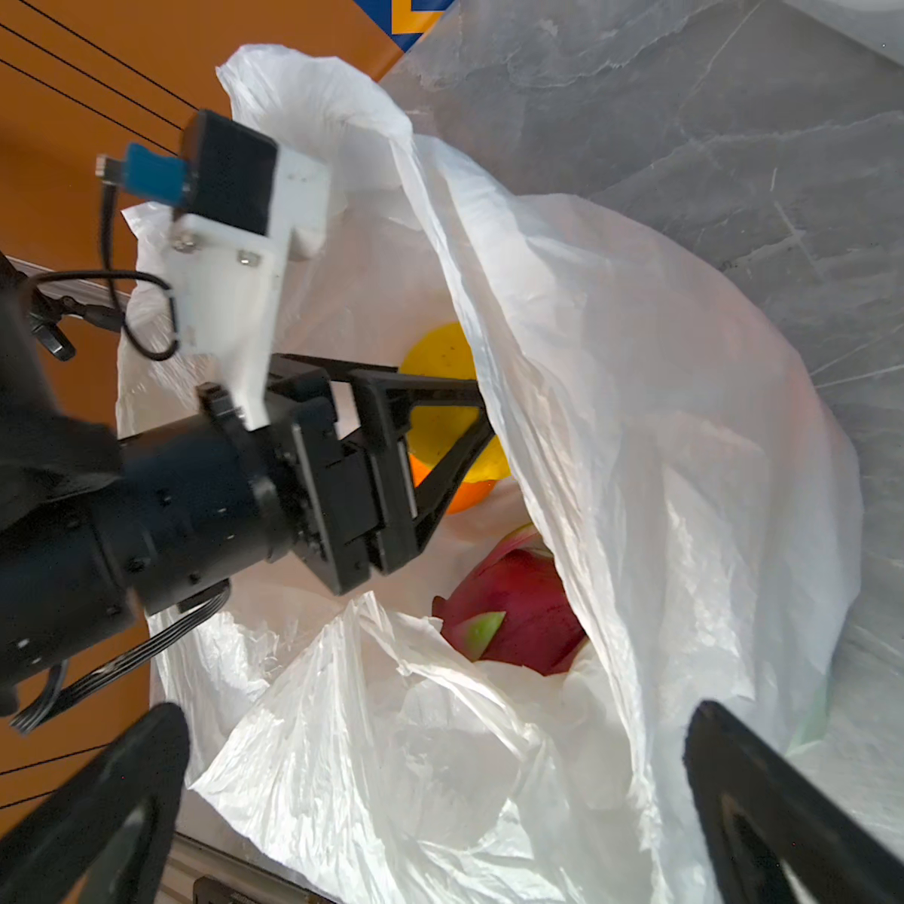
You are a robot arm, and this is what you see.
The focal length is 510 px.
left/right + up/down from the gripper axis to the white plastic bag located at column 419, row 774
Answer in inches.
Go 0.2 inches left and 4.2 inches down.

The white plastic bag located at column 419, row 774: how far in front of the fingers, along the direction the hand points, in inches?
Roughly 2.2 inches ahead of the tips.

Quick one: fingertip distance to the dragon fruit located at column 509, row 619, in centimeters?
My estimate: 16.7 centimeters.

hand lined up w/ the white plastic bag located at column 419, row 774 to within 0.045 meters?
no

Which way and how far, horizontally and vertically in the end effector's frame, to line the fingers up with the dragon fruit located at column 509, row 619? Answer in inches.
The gripper should go 1.6 inches right and 4.0 inches down.

